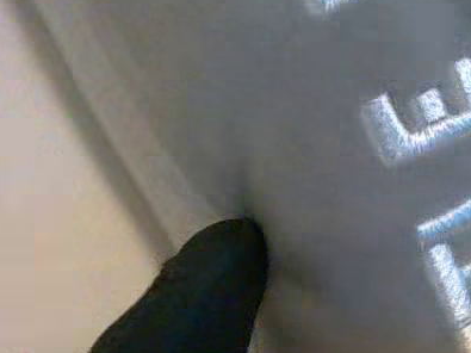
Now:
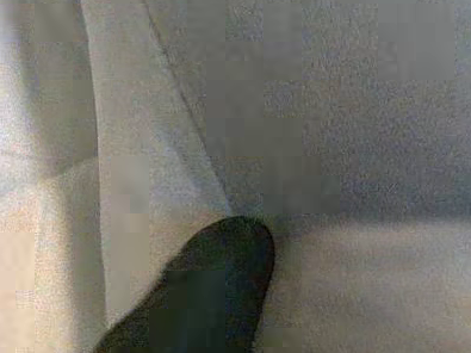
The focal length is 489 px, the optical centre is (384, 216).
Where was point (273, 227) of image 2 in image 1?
moved
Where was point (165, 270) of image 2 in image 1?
on the gripper
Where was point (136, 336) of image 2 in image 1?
on the gripper
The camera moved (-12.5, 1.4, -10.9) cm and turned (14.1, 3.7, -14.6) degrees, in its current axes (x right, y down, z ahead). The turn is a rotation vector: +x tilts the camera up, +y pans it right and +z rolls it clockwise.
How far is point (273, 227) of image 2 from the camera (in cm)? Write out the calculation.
In image 1: it moved, so can't triangulate
Depth by eye ≈ 10.0 cm
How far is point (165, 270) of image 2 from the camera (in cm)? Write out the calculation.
In image 1: it moves with the camera, so can't triangulate
Depth by eye ≈ 7.8 cm
